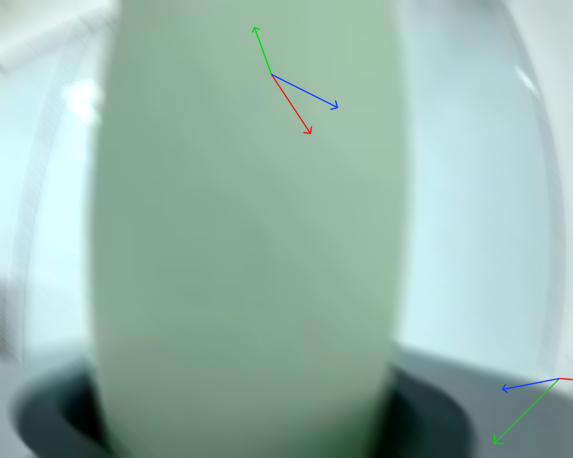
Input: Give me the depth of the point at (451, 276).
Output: Its depth is about 746 mm.
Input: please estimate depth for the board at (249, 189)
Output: Somewhere near 55 mm.
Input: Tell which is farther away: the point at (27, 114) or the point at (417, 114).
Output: The point at (27, 114) is further away.
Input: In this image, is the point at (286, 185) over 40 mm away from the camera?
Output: Yes.
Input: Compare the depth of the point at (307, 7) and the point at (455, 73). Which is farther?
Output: The point at (455, 73), by depth.
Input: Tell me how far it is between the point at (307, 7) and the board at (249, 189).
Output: About 45 mm, straight-line.
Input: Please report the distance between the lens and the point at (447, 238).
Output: The point at (447, 238) sits about 757 mm away.
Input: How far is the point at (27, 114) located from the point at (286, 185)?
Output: Approximately 1834 mm.
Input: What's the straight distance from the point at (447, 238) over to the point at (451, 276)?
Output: Around 107 mm, point to point.
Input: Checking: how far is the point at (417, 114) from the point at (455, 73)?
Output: Roughly 240 mm in a straight line.
